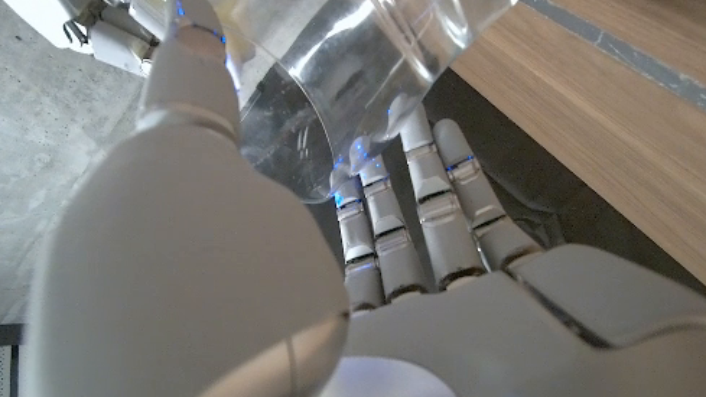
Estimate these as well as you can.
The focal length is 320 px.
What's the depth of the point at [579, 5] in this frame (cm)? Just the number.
23.4
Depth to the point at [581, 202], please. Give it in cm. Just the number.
42.5
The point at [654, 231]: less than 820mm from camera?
yes
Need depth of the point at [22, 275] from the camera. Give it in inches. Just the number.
41.8
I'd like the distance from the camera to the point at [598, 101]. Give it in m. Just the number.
0.294
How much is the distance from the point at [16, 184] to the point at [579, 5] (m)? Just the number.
1.256
